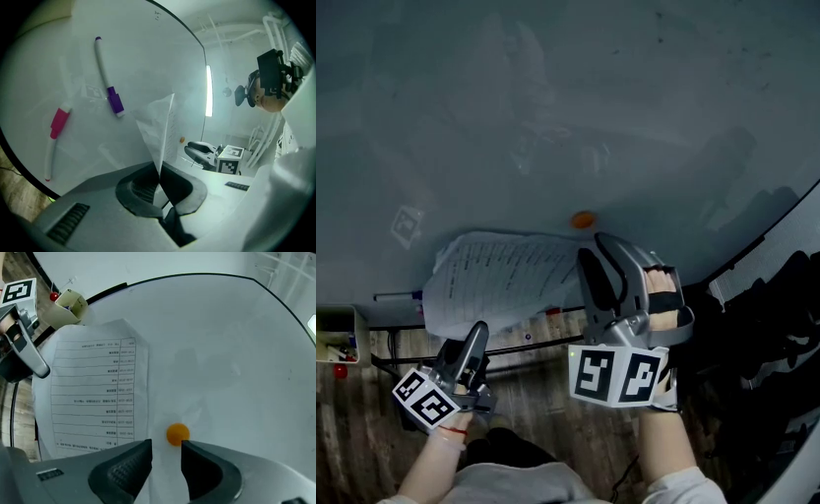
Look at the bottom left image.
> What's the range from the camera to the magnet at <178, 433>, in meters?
0.121 m
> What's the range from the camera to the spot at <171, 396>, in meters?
0.147 m
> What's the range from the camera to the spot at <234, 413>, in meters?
0.124 m
